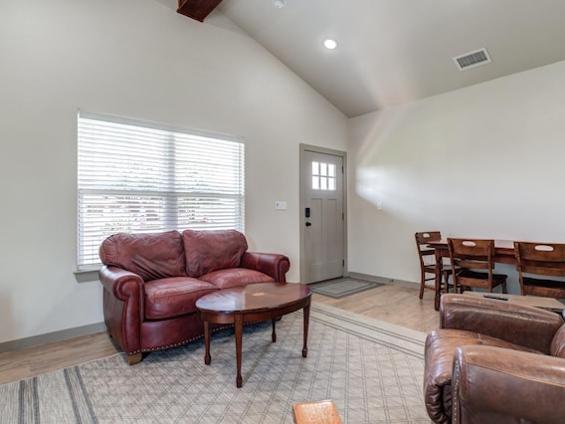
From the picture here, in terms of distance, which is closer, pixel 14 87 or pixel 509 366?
pixel 509 366

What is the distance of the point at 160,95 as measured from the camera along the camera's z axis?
11.2 ft

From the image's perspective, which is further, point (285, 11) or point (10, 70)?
point (285, 11)

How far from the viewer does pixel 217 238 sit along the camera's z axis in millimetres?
3469

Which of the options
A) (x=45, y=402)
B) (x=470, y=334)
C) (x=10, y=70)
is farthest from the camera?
(x=10, y=70)

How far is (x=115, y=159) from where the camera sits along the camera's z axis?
10.4ft

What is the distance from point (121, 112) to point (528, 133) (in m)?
4.37

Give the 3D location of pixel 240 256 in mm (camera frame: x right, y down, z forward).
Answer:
(-470, 498, 3570)

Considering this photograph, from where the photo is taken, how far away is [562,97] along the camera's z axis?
10.6ft

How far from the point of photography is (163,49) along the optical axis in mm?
3446

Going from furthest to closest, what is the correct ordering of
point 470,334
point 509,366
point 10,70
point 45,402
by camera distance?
1. point 10,70
2. point 45,402
3. point 470,334
4. point 509,366

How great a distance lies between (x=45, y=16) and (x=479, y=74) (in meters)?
4.51

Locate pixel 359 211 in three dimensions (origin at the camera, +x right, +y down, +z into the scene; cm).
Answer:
(130, -1, 523)

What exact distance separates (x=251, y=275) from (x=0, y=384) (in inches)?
74.3

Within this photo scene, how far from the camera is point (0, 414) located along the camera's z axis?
1.83m

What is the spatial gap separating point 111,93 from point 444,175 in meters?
4.04

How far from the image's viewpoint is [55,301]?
9.47 feet

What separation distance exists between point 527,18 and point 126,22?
3.90m

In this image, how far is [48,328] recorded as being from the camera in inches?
112

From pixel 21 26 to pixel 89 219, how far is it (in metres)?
1.70

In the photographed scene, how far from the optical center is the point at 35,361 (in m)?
2.48

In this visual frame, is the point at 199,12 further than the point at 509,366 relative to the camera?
Yes

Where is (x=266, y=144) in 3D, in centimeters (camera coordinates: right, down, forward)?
(-22, -91, 430)
